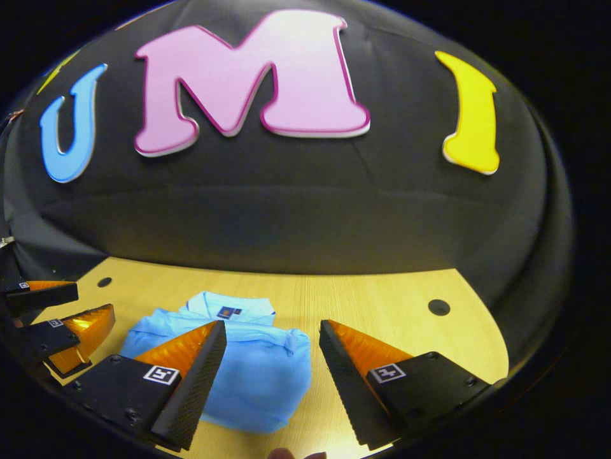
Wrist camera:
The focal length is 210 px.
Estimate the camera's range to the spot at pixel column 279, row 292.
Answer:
~0.413 metres
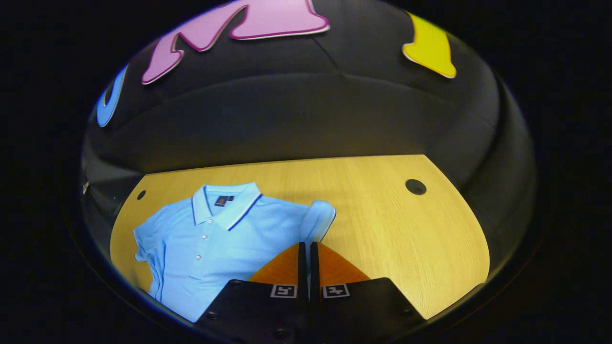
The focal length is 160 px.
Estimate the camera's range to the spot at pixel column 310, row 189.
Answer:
~0.316 metres
